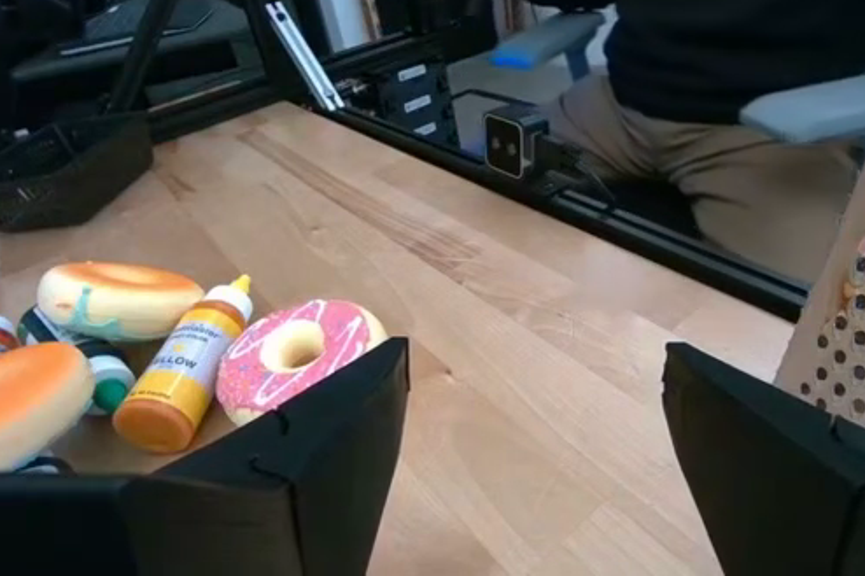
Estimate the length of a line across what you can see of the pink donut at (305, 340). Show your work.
Physical size ≈ 7.8 cm
Opposite edges: (215, 395), (359, 307)
Size in pixels = √((359 - 215)² + (395 - 307)²) = 169 px
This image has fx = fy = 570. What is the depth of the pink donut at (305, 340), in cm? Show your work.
Distance from the camera = focal length × physical size / size in pixels = 570 × 7.8 / 169 = 26.3 cm
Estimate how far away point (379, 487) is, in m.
0.09
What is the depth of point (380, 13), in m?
0.82
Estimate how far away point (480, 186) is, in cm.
45.8
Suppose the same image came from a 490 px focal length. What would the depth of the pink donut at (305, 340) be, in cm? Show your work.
Distance from the camera = focal length × physical size / size in pixels = 490 × 7.8 / 169 = 22.6 cm
